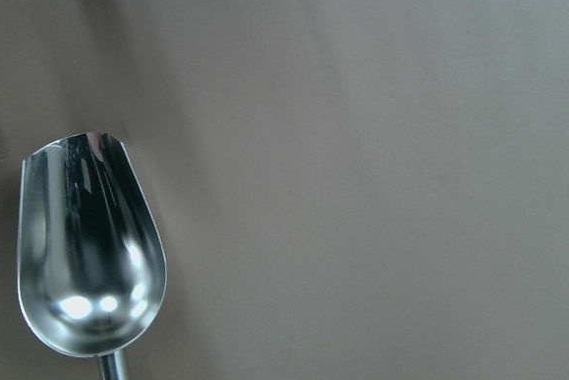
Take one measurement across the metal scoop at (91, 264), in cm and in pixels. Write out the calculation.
Real size ≈ 14.9 cm
Opposite edges: (91, 133), (91, 355)
Size in pixels = 355 − 133 = 222 px
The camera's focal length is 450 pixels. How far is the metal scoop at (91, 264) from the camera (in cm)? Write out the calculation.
Depth = focal length × real size ÷ size in pixels = 450 × 14.9 ÷ 222 = 30.2 cm
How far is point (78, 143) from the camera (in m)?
0.325
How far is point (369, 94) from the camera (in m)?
0.345
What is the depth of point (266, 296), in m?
0.346
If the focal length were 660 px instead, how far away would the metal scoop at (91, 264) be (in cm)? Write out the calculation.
Depth = focal length × real size ÷ size in pixels = 660 × 14.9 ÷ 222 = 44.3 cm
